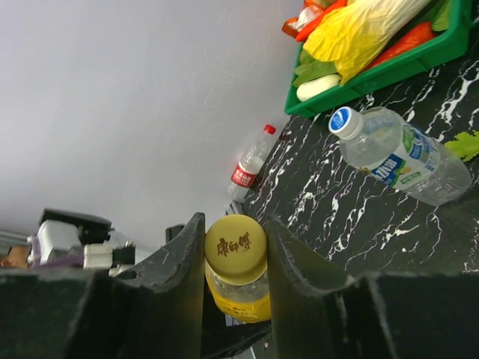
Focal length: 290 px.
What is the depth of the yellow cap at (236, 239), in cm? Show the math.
True size ≈ 3.1 cm
Opposite edges: (236, 215), (236, 284)
Size in pixels = 284 − 215 = 69 px
Distance from the camera = focal length × true size / size in pixels = 290 × 3.1 / 69 = 13.0 cm
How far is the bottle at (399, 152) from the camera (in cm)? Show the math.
True size ≈ 6.7 cm
Opposite edges: (384, 182), (413, 126)
Size in pixels = √((413 − 384)² + (182 − 126)²) = 63 px
Distance from the camera = focal length × true size / size in pixels = 290 × 6.7 / 63 = 30.8 cm
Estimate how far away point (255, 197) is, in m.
0.810
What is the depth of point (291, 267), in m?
0.082
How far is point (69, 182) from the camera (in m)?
0.772
